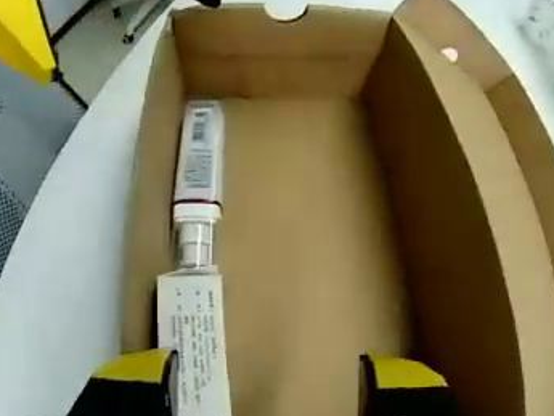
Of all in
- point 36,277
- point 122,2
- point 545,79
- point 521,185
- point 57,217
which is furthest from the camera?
point 122,2

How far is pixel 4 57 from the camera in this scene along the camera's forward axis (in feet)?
0.199

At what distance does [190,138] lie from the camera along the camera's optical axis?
0.204 meters

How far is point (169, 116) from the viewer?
0.187m

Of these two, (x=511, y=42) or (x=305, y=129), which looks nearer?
(x=305, y=129)

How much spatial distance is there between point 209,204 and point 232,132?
7.7 cm

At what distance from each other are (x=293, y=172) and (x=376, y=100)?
8.6cm

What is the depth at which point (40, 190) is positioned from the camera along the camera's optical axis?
21.1 cm

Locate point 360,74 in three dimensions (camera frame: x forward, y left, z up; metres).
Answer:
(0.248, -0.066, 0.104)

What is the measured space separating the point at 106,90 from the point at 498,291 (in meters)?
0.315

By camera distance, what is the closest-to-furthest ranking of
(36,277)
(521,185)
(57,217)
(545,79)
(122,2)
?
(36,277) → (57,217) → (521,185) → (545,79) → (122,2)

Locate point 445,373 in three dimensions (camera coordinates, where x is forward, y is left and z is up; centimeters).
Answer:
(15.5, -9.3, -9.2)

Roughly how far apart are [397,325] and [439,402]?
13.0cm

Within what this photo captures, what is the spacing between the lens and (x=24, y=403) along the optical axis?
144 mm

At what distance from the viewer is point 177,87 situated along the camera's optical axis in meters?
0.207

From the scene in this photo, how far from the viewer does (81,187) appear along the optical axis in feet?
0.708

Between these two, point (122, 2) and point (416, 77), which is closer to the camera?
point (416, 77)

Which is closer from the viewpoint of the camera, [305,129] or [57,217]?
[57,217]

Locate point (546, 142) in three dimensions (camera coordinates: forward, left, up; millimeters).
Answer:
(221, -234, 54)

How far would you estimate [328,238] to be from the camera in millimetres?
215

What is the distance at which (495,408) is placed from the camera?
0.112m

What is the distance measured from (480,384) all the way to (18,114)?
0.346 m

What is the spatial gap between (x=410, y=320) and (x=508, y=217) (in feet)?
0.289
